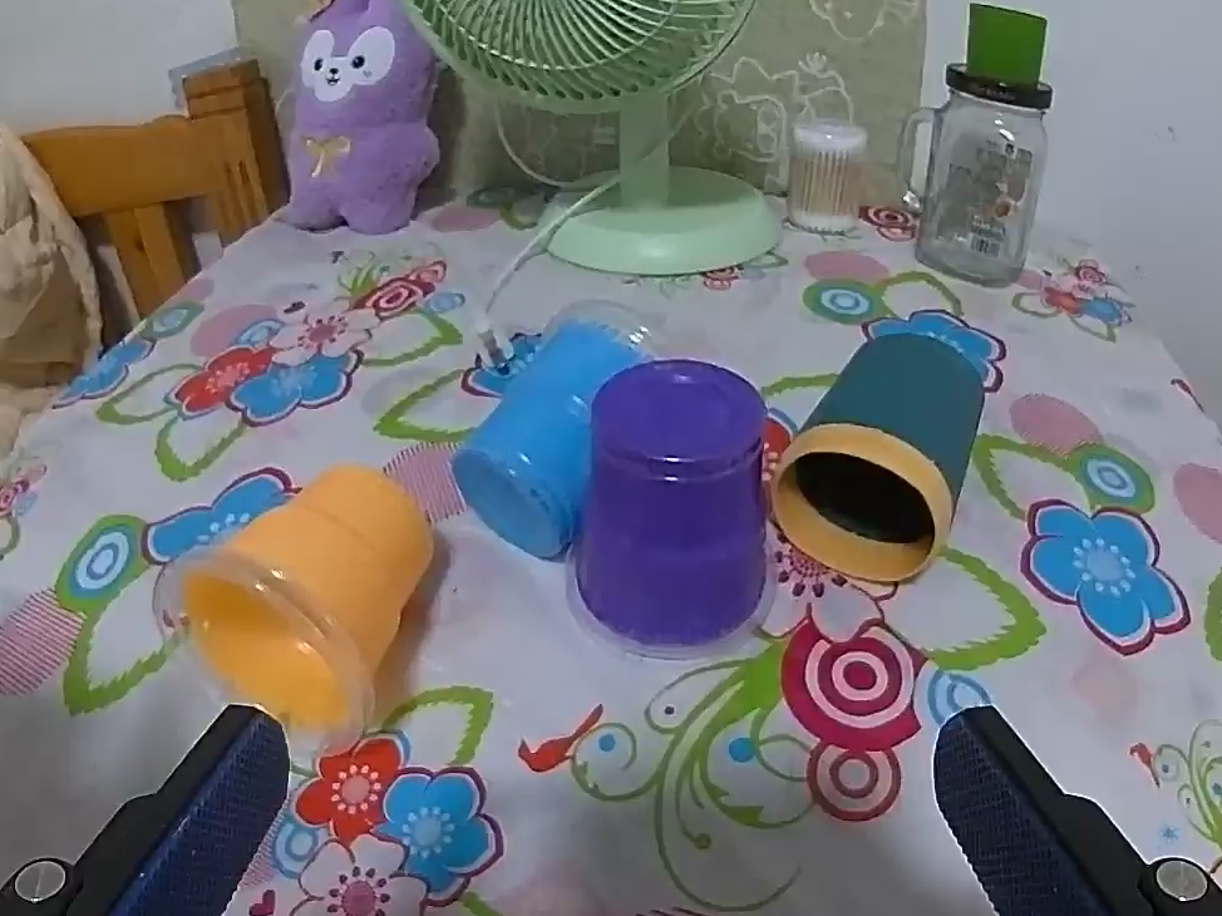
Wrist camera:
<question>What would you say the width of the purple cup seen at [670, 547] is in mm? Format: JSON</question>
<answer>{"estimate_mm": 56}</answer>
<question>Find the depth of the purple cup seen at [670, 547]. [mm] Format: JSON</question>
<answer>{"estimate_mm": 229}</answer>
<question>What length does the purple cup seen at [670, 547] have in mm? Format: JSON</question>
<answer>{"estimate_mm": 94}</answer>
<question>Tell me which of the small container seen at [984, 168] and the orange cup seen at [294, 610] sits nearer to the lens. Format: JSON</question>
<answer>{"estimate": "orange cup"}</answer>
